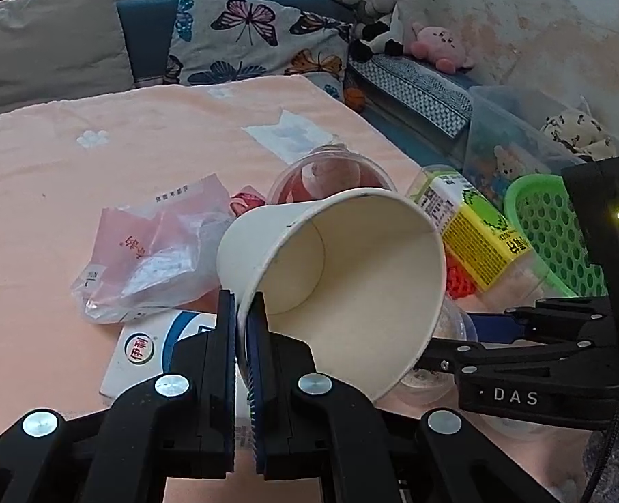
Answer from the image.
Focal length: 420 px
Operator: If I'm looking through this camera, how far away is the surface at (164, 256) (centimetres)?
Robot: 22.6
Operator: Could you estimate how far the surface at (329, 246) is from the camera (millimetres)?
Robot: 177
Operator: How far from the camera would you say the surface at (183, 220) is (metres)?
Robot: 0.245
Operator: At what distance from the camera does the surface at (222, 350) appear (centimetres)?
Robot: 9.7
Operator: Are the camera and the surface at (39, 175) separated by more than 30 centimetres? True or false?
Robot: true
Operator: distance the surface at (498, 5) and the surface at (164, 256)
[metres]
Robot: 1.290
